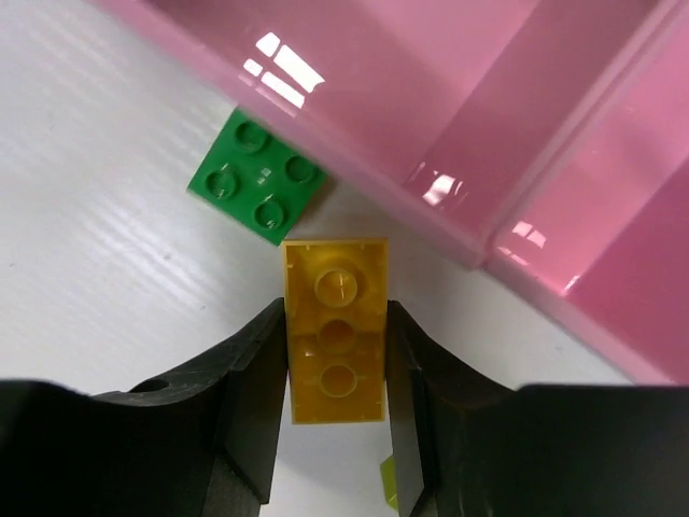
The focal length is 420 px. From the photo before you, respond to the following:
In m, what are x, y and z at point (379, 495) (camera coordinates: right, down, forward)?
(0.011, 0.102, 0.178)

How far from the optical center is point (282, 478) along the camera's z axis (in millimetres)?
172

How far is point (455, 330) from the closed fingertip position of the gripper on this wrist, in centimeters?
4.6

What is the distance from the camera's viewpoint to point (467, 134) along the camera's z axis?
11.3 cm

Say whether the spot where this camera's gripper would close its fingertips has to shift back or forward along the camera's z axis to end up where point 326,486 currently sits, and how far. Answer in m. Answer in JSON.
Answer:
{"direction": "forward", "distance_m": 0.026}

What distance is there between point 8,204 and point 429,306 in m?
0.146

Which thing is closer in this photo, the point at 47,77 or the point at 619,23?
the point at 619,23

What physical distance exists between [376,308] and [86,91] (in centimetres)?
11.1

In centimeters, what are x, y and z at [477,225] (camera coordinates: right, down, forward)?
(2.2, -0.5, 7.7)

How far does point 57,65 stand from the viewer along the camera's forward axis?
0.125m

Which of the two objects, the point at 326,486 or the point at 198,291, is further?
the point at 326,486

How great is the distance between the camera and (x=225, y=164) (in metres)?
0.120

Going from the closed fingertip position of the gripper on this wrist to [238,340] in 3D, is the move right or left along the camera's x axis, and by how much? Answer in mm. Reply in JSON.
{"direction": "left", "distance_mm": 22}

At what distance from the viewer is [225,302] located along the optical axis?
15.0cm

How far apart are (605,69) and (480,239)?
0.035 meters

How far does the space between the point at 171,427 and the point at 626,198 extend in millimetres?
157

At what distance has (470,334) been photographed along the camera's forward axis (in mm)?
159

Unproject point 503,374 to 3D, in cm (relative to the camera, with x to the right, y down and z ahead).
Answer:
(5.9, 4.7, 16.5)

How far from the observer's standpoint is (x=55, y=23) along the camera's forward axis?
0.402 feet

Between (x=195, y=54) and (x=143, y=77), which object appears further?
(x=143, y=77)

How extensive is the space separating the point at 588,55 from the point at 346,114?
7.2 cm

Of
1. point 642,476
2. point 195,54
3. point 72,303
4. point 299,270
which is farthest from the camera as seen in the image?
point 72,303

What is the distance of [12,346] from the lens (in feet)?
0.489

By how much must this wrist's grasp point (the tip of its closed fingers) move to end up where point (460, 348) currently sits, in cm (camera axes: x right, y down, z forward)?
(4.6, 1.6, 1.2)

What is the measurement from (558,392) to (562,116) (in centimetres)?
5.7

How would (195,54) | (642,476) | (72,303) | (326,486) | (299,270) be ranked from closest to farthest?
(642,476) < (195,54) < (299,270) < (72,303) < (326,486)

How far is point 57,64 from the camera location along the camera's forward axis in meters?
0.125
